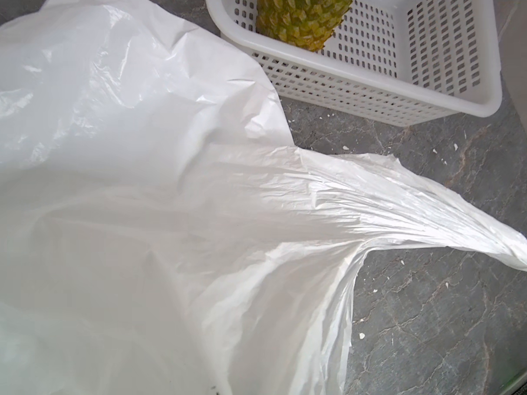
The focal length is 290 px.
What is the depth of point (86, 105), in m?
0.17
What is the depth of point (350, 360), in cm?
34.5
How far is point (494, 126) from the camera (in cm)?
50.0
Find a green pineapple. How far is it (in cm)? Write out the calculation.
Pixel: (299, 14)
Edge pixels: (257, 19), (341, 19)
Span in the image = 341 - 257 = 84 px
Real span ≈ 9.6 cm
Distance from the camera = focal length * real span / span in the image = 290 * 9.6 / 84 = 33.1 cm
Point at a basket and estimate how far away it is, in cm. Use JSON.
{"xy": [406, 66], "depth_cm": 42.5}
